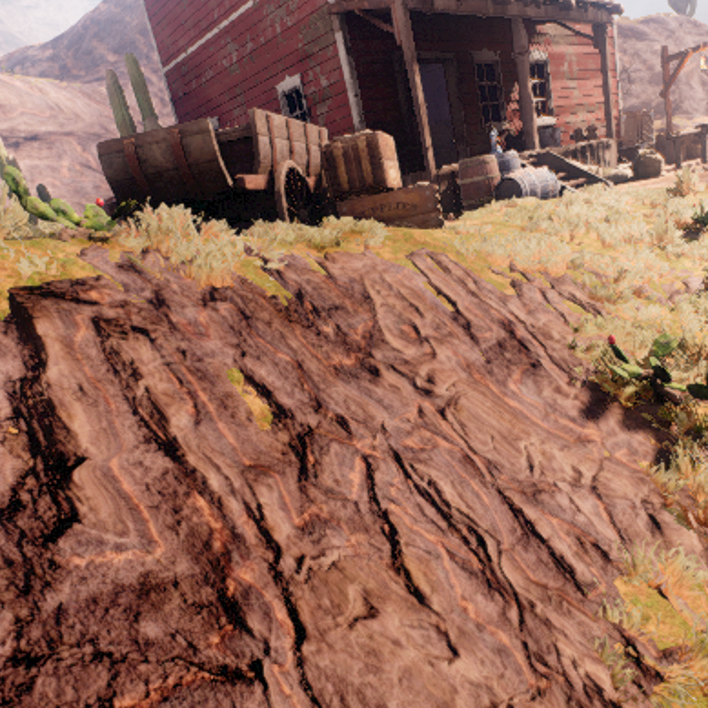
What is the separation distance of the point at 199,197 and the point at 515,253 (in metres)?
3.05

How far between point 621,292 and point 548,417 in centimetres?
179

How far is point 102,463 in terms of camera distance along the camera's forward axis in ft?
6.50

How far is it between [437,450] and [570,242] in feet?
13.1

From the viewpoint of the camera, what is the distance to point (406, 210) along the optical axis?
627 cm

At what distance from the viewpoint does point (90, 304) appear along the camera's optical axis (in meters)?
2.52

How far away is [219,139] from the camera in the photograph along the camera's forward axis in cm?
614

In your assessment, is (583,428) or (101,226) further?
(583,428)

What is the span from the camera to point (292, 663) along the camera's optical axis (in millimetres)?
1771

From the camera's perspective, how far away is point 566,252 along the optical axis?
529cm

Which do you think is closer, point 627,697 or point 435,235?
point 627,697

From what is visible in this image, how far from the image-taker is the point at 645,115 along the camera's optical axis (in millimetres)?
17995

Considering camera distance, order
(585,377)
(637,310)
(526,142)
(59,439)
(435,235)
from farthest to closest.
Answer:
(526,142) → (435,235) → (637,310) → (585,377) → (59,439)

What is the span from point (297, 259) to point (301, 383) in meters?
1.45

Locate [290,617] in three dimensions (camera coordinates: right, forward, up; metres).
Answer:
(-0.20, 1.90, -0.86)

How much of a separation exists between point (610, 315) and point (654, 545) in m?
2.21

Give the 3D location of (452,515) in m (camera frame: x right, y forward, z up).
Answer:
(0.45, 2.54, -0.73)

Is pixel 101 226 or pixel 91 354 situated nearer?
pixel 91 354

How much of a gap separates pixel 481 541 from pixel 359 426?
30.9 inches

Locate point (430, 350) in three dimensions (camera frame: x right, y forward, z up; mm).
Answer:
(498, 3642, 18)

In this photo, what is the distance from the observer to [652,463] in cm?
341

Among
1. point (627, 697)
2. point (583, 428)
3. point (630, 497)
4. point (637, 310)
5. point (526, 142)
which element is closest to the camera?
point (627, 697)

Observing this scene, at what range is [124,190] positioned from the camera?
5892 millimetres
